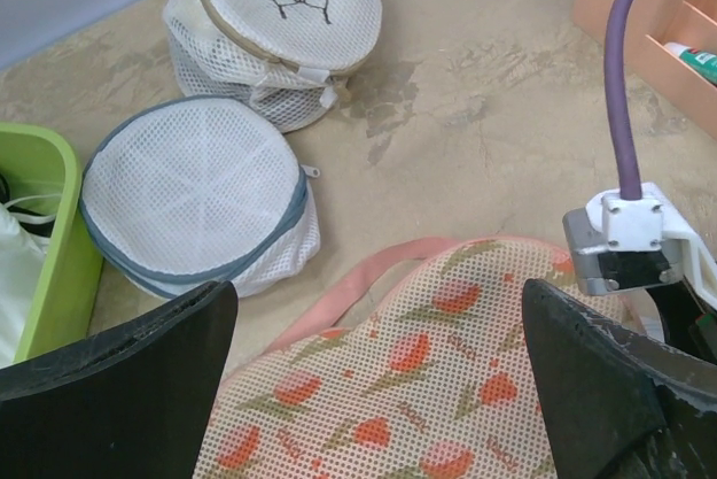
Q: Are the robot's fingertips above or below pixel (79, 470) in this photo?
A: above
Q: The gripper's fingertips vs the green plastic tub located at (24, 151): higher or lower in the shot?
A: lower
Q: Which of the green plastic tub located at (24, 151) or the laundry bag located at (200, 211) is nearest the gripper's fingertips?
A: the laundry bag
